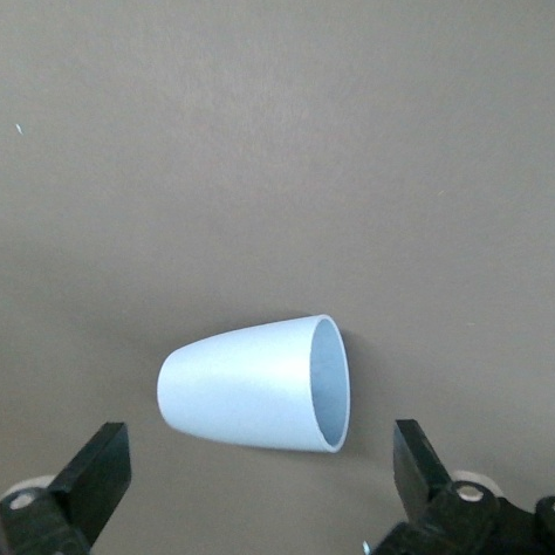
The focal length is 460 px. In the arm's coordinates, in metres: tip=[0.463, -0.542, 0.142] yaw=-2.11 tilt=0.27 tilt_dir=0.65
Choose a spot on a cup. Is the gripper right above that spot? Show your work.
Cup: at (266, 385)
Going straight down, the gripper lands at: (306, 401)
Offset right in the image ≈ -0.022 m
Offset up in the image ≈ 0.007 m
Image right, in the arm's axes = (cos(yaw), sin(yaw)) = (cos(-2.11), sin(-2.11)) = (-0.513, -0.858)
Image up, in the arm's axes = (-sin(yaw), cos(yaw)) = (0.858, -0.513)
Move = offset right · image right + offset up · image up = -0.022 · (-0.513, -0.858) + 0.007 · (0.858, -0.513) = (0.017, 0.015) m
New position = tip + move = (0.463, -0.542) + (0.017, 0.015) = (0.480, -0.527) m
Length of the move = √(0.017² + 0.015²) = 0.023 m
Lined up (within 0.02 m)? 0.023 ≥ 0.02, so no
